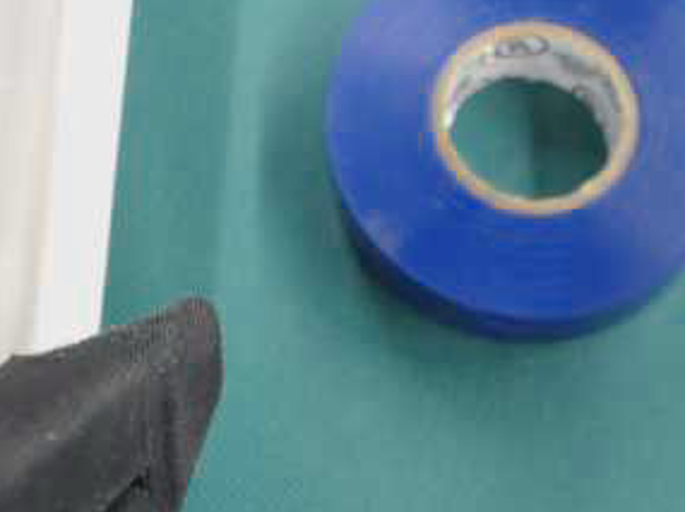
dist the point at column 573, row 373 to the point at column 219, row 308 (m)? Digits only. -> 0.064
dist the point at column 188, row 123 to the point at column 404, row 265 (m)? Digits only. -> 0.053
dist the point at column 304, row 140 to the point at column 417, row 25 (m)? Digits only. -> 0.030
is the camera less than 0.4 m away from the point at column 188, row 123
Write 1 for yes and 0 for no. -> 1
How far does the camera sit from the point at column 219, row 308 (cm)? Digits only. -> 27.4
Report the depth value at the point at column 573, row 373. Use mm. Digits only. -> 272
